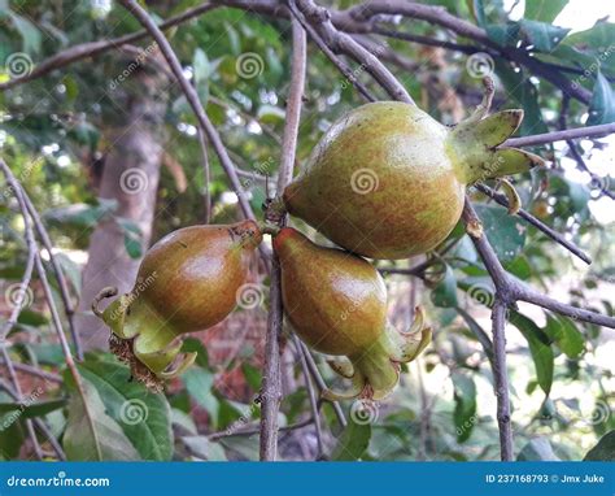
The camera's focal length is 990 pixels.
please estimate depth for the large green pomegranate at (400, 177)
A) 64.9 cm
B) 15.2 cm
C) 31.4 cm
C

Range to the green leaf at (132, 408)?
A) 19.4 cm
B) 9.0 cm
C) 41.8 cm
C

Range to the point at (515, 156)?
A) 16.4 cm
B) 32.7 cm
B

Please tell me the depth of the point at (357, 299) as seen from the camera.
A) 32.3 cm
B) 68.0 cm
A

What is the distance between the camera and the point at (501, 39)?
A) 23.6 cm
B) 12.4 cm
C) 44.9 cm
D) 85.3 cm
C

How much distance separates the camera from the point at (383, 138)?
A) 48.4 cm
B) 74.4 cm
C) 20.5 cm
D) 31.5 cm
D

Estimate how far the large green pomegranate at (400, 177) lies from the green leaf at (132, 408) in the physical scene.
A) 10.9 cm
B) 4.4 cm
C) 7.0 cm
D) 17.2 cm
D

Next, the distance between the point at (383, 138) and the point at (515, 156).
A) 13.8 cm
B) 4.6 cm
C) 9.6 cm
D) 6.6 cm
B

